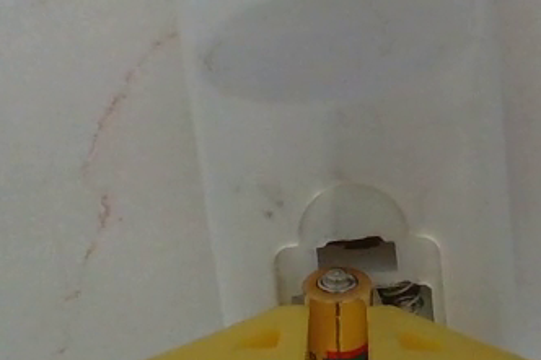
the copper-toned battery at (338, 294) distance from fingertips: 1 cm
